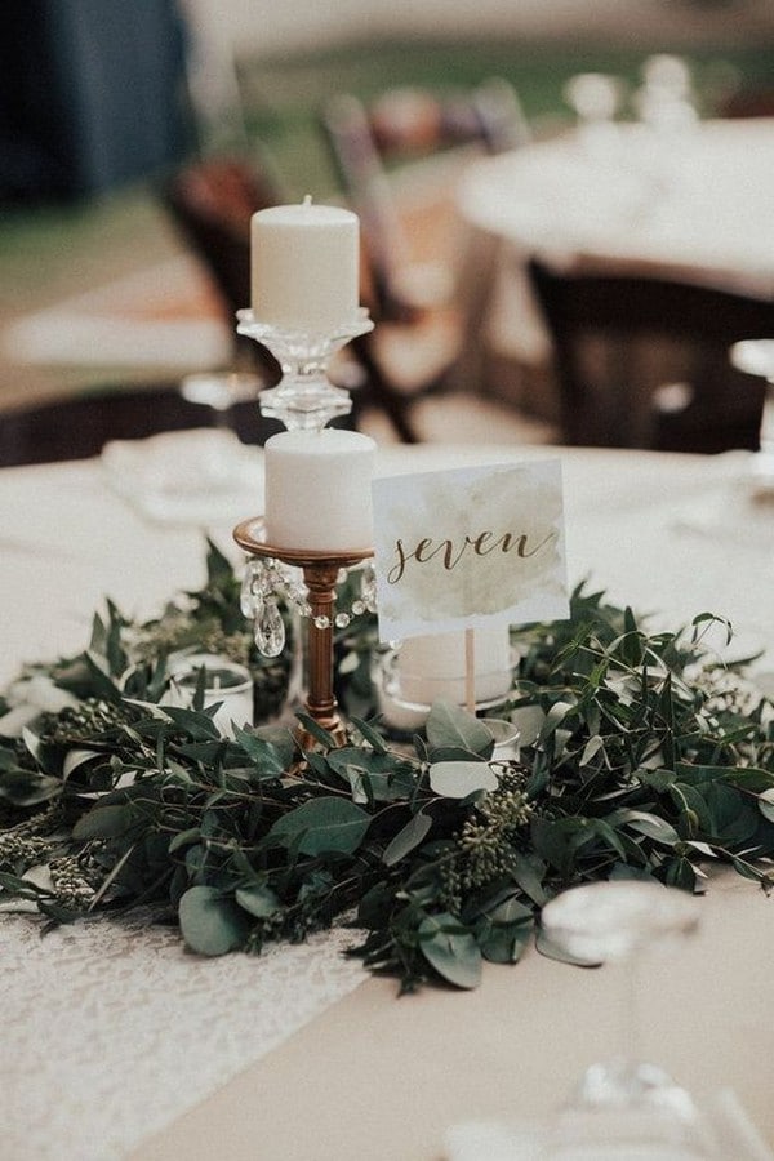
Could a parallel gripper set to 0.2 ft close around the table number card?
=> no
I'm wondering whether the clear glass candlestick holder @ (x=303, y=370) is less wide than 0.2 ft.
=> no
The gold candlestick stand is bigger or the glass votive holder @ (x=440, y=689) is bigger?
=> That would be the gold candlestick stand.
